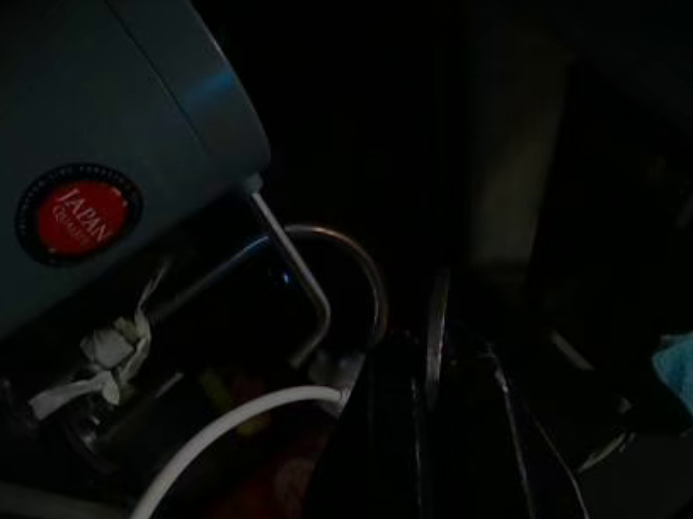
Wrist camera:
How long would a straight line from the point at <22, 84> to the spoon handle located at <431, 339> be? Measure in inches. Answer: 8.6
Based on this photo, what's the distance between the point at <38, 397> and the point at <143, 285>? Measure in inches. Answer: 4.4
in the picture how much farther away the point at <143, 285> is than the spoon handle located at <431, 339>
Measure in inches. Answer: 18.0
What's the distance between the point at <503, 395> and the point at <50, 12>? Measure in inches. Answer: 9.7
Is the point at <503, 395> more in the foreground than the point at <38, 397>? Reply YES or NO. Answer: YES
the depth at the point at <14, 99>? Measure in inches. Answer: 10.0
